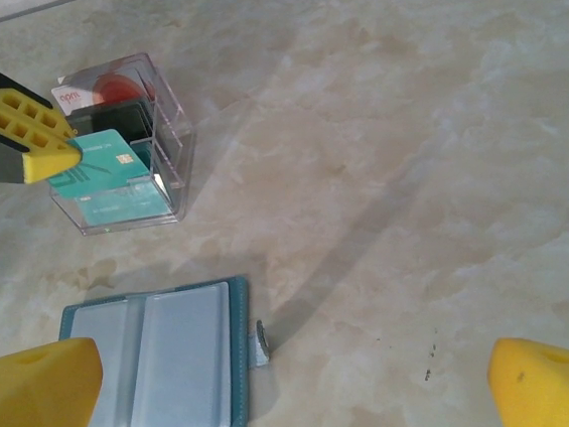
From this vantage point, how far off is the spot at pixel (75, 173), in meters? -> 0.310m
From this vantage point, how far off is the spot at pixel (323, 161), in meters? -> 0.313m
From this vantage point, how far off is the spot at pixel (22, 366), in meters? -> 0.077m
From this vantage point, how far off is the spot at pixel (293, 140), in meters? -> 0.332m
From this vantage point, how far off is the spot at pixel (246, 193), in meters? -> 0.324m
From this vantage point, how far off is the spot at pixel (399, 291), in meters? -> 0.250m
